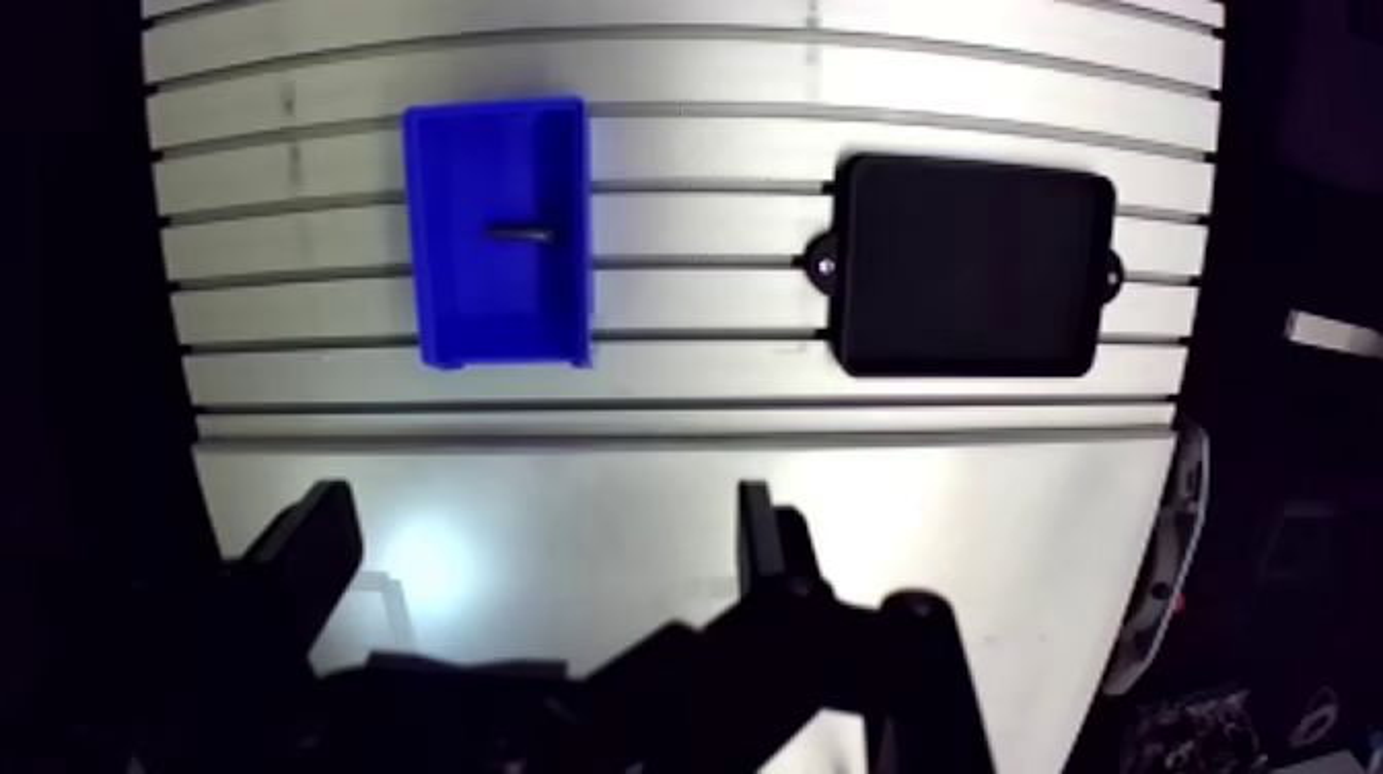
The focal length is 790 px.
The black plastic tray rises 1.6 cm from the work surface.
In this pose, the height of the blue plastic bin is 7.1 cm.
